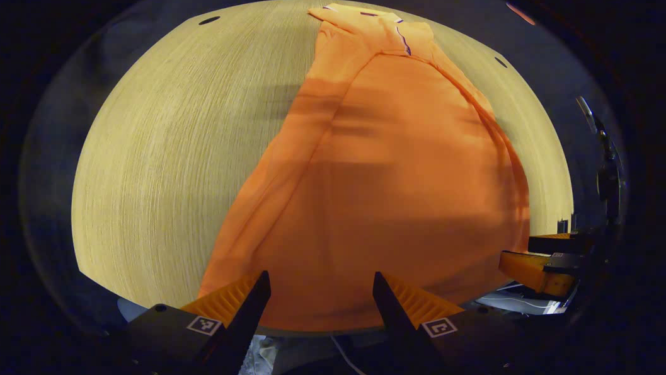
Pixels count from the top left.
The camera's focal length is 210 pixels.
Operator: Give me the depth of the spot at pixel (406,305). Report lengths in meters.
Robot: The spot at pixel (406,305) sits about 0.095 meters away.
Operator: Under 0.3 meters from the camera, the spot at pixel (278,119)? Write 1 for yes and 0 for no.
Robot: 1
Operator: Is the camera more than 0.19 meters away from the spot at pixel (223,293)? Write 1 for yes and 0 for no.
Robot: 0
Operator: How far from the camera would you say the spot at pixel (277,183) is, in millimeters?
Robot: It's about 164 millimeters away.
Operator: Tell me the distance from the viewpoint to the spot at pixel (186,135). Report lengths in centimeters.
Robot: Roughly 16.6 centimeters from the viewpoint.
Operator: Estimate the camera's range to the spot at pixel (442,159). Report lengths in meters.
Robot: Close to 0.199 meters.
